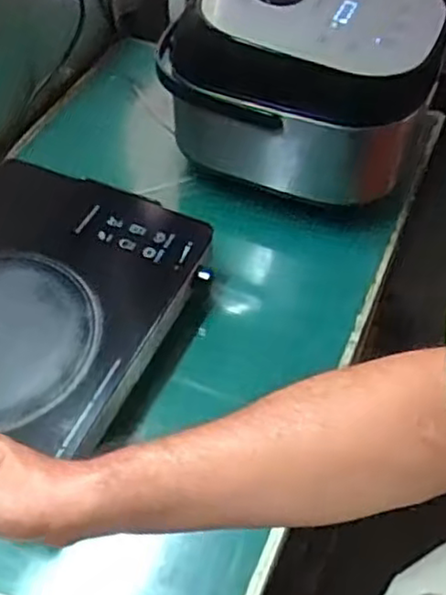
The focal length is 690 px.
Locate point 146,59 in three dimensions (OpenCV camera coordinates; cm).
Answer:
(-14.3, -44.8, 126.2)

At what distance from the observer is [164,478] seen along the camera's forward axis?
42.5 cm

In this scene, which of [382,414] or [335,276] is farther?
[335,276]

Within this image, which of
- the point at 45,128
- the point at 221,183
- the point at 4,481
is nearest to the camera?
the point at 4,481

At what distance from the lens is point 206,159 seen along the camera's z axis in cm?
96.5

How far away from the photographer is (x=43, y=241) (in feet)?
3.412

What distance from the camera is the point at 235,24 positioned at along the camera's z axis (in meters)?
0.827

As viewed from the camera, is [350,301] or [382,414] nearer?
[382,414]

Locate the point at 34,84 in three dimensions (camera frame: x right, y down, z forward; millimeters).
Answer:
(-320, -360, 1131)

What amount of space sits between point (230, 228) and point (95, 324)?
13.37 inches

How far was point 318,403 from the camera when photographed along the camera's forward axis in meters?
0.440

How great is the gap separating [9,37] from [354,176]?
0.593 meters

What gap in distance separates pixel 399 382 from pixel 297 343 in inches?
27.37

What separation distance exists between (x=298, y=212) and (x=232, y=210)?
9.8 centimetres

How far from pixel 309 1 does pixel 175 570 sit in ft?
2.322

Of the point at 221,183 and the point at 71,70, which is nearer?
the point at 221,183

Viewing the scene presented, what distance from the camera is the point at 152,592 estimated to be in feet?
2.107

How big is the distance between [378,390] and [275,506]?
97 mm

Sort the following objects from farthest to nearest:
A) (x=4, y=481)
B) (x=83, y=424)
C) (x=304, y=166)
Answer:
1. (x=304, y=166)
2. (x=83, y=424)
3. (x=4, y=481)

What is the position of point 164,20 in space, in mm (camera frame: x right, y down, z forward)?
(-119, -568, 1375)

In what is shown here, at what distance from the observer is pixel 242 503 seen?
0.436m

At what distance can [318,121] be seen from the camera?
0.827 m

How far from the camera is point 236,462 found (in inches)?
16.92
